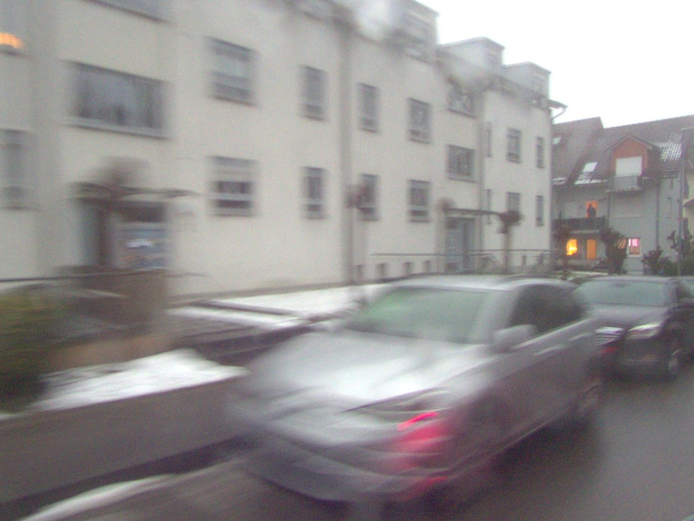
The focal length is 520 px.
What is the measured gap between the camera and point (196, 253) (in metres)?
12.0

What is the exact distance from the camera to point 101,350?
6299 millimetres

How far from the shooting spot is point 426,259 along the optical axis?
63.8ft

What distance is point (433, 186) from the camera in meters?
19.6

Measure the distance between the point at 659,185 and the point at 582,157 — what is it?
20.3ft

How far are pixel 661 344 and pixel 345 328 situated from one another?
539 cm

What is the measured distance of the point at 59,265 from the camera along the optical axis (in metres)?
9.66

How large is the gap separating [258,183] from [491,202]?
12796 mm

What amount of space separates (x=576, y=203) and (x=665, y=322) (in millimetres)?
37462

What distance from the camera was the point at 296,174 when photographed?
569 inches

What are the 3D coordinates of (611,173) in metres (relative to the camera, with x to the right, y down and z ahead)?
(18.96, -6.07, 40.57)

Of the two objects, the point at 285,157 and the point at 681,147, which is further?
the point at 681,147

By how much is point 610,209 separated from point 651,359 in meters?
36.9

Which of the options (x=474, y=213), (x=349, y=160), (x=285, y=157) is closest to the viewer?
(x=285, y=157)

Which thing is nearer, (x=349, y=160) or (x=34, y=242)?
(x=34, y=242)

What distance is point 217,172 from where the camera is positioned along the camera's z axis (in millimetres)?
12540

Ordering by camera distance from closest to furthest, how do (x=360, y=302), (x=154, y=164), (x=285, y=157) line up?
(x=360, y=302) < (x=154, y=164) < (x=285, y=157)

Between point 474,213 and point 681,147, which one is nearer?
point 474,213

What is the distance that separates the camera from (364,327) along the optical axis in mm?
4683

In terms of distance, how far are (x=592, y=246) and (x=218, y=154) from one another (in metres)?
36.6

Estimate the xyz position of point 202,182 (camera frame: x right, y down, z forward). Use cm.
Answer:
(-346, -180, 1217)

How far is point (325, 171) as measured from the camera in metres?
15.4

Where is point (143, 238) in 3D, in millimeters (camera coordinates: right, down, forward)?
(-4543, -472, 11146)
